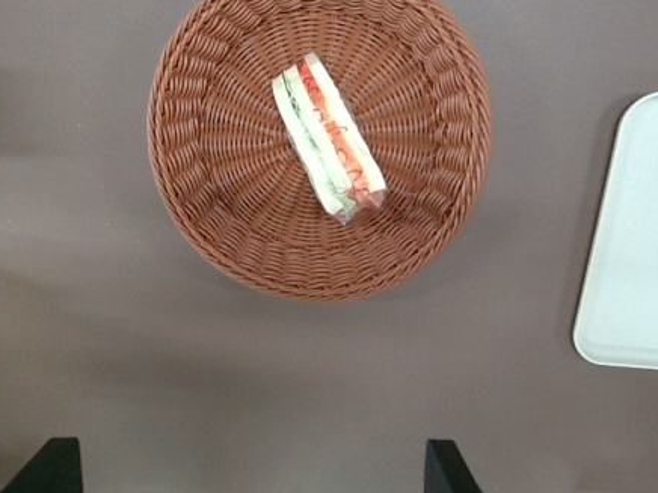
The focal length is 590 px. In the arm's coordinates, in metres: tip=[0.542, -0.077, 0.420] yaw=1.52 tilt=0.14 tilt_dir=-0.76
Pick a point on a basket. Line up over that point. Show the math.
Basket: pixel (403, 64)
Going straight down, the gripper lands at: (325, 198)
Error right in the image: about 0.070 m
Error up in the image: about 0.123 m
Image right, in the arm's axes = (cos(yaw), sin(yaw)) = (cos(1.52), sin(1.52)) = (0.051, 0.999)
Image up, in the arm's axes = (-sin(yaw), cos(yaw)) = (-0.999, 0.051)
Move = error right * image right + error up * image up = 0.070 * (0.051, 0.999) + 0.123 * (-0.999, 0.051) = (-0.119, 0.076) m
Target = tip + move = (0.542, -0.077) + (-0.119, 0.076) = (0.423, -0.001) m
Length of the move = sqrt((-0.119)^2 + 0.076^2) = 0.141 m
Lined up already (within 0.02 m)? 0.141 >= 0.02, so no
